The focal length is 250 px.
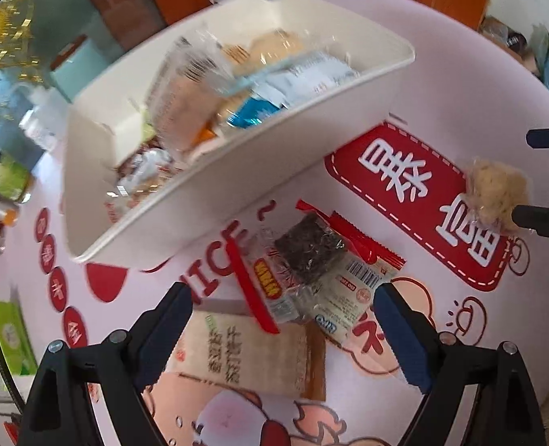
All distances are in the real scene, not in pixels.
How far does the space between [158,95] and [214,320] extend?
19.8 centimetres

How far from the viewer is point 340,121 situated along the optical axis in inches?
6.66

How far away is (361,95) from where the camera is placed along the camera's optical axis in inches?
5.97

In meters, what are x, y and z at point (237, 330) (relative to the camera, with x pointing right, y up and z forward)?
(-0.026, -0.074, 0.159)

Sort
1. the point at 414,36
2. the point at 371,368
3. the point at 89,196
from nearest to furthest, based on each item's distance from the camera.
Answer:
the point at 371,368 → the point at 89,196 → the point at 414,36

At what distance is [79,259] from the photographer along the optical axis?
0.125 m

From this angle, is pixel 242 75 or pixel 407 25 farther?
pixel 407 25

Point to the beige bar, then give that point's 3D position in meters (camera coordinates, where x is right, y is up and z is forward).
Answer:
(242,353), at (-0.022, -0.090, 0.153)

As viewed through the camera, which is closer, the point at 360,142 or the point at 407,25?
the point at 360,142

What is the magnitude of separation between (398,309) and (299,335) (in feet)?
0.265

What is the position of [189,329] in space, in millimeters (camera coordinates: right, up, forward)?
(-64, -80, 167)

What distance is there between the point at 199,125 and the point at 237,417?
0.820ft

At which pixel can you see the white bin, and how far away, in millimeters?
(242, 171), 158 millimeters

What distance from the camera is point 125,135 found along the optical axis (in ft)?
0.899

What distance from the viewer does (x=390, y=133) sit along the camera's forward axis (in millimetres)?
212

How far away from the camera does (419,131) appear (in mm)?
208

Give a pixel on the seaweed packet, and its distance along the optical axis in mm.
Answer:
(310, 252), 162 mm

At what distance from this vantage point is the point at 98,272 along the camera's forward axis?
217mm

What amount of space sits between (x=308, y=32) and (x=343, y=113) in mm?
174

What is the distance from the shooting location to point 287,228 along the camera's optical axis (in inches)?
7.79
